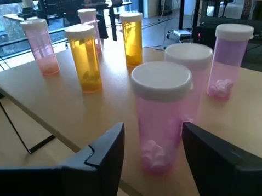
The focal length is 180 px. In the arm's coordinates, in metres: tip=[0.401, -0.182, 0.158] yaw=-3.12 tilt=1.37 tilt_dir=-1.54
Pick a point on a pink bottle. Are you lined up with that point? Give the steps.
Pink bottle: at (160, 114)
Going straight down, the gripper lands at: (156, 128)
Offset right in the image ≈ 0.001 m
Offset up in the image ≈ -0.019 m, after correcting for the viewing angle (in raw pixels, the point is above the landing spot)
Image right, in the arm's axes = (cos(yaw), sin(yaw)) = (cos(-3.12), sin(-3.12)) = (-1.000, -0.022)
Image up, in the arm's axes = (-sin(yaw), cos(yaw)) = (0.022, -1.000)
Move = offset right × image right + offset up × image up = 0.001 × (-1.000, -0.022) + (-0.019) × (0.022, -1.000) = (-0.001, 0.019) m
Goal = tip + move = (0.401, -0.182) + (-0.001, 0.019) = (0.400, -0.163) m
Length of the move = √((-0.001)² + 0.019²) = 0.019 m
Lined up (within 0.02 m)? 0.019 < 0.02, so yes
